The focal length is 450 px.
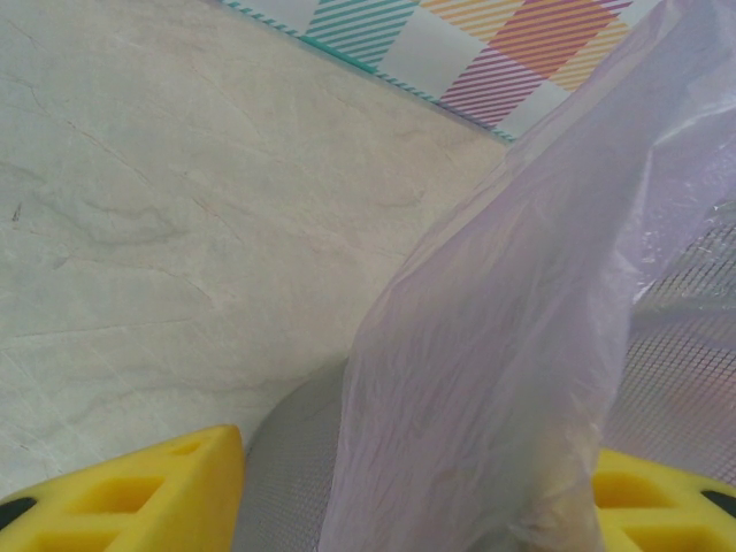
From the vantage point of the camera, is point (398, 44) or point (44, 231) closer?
point (44, 231)

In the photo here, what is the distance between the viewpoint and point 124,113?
351 mm

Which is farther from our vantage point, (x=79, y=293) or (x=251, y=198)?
(x=251, y=198)

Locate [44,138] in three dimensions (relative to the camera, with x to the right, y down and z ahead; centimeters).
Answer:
(-22.5, -9.9, 31.7)

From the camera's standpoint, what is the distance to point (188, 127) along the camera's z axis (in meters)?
0.37

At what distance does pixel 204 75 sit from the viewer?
1.296ft

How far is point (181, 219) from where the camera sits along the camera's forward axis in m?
0.34

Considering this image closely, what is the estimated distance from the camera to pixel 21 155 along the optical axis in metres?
0.31

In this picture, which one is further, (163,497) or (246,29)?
(246,29)

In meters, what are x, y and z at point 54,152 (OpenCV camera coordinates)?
(-0.218, -0.089, 0.317)

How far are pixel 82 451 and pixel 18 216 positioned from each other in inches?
6.21

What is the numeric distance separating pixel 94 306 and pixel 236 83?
233 mm

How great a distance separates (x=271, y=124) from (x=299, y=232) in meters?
0.11

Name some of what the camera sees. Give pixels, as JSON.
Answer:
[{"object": "bag", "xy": [506, 346]}]

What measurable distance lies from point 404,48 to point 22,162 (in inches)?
14.71

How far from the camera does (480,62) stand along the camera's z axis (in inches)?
19.55

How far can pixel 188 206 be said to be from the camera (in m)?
0.35

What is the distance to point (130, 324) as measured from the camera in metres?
0.30
